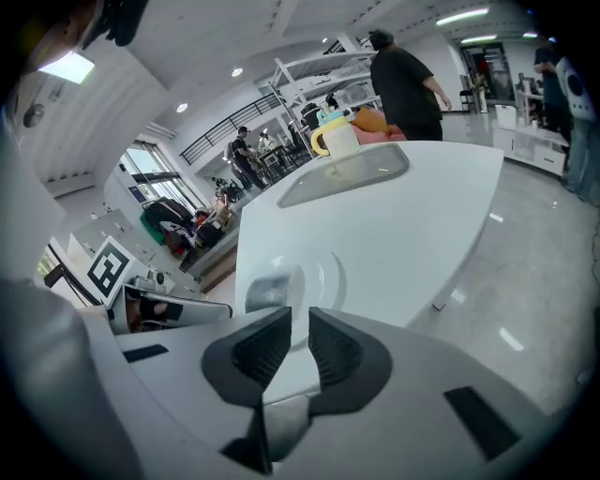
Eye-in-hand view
| farther from lens, the spot at (x=229, y=325) or the yellow-handled cup seen at (x=337, y=137) | The yellow-handled cup seen at (x=337, y=137). |
| farther target (the spot at (x=326, y=119), the spot at (x=310, y=283)) | The spot at (x=326, y=119). |
| camera depth of the spot at (x=274, y=364) | 77 mm. |
| the spot at (x=354, y=331) depth (from camera) | 67 mm. |
